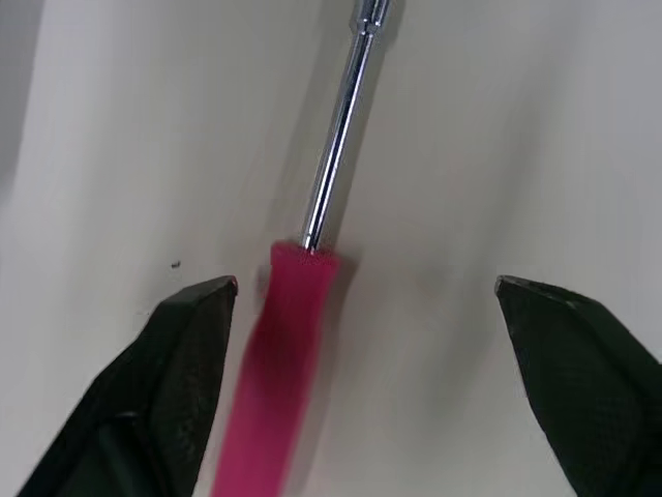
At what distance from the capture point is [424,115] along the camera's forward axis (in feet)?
0.33

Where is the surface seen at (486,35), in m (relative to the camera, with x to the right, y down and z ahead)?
(0.037, -0.052, 0.097)

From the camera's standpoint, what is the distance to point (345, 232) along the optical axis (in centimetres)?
10.6

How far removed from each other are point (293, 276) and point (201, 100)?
0.164 feet

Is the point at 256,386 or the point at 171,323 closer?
the point at 171,323

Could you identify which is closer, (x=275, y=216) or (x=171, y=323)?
(x=171, y=323)

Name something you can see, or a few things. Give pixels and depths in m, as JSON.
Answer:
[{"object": "pink-handled screwdriver", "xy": [284, 353], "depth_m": 0.102}]

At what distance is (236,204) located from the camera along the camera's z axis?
0.348 ft

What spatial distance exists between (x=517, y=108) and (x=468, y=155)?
17mm

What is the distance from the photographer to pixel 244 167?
104mm

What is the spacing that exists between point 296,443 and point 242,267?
52mm

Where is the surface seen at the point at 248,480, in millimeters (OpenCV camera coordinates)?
(-22, 60, 106)

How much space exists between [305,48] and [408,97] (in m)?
0.03

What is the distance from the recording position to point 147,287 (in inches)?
4.36

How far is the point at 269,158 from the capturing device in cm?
10.4

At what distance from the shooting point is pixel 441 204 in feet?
0.34

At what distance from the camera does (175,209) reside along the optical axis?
107 millimetres
